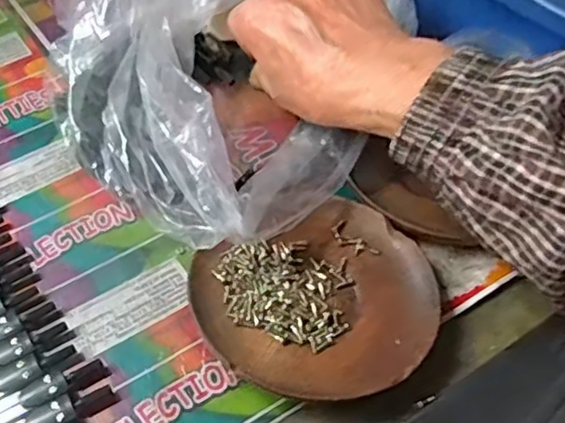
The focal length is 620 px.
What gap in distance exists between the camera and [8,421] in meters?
0.254

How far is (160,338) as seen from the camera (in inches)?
11.64

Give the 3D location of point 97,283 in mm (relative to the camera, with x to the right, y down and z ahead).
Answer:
(-97, 38, 310)

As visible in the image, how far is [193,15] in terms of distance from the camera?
38.9cm

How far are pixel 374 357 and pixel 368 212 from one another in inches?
3.21

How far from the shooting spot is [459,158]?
11.20 inches

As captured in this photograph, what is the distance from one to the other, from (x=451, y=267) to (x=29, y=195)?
0.234m

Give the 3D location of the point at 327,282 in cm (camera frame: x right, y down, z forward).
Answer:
(2.0, 3.7, 31.8)

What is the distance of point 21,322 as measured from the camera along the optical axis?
0.283 meters

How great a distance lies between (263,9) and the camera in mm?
334

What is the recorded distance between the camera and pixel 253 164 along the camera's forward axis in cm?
37.6

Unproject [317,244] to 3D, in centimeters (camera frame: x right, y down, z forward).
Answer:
(1.6, 1.8, 33.1)

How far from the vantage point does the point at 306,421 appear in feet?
0.899

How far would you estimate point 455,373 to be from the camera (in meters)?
0.301

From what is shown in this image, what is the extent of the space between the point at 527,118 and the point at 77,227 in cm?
22.0
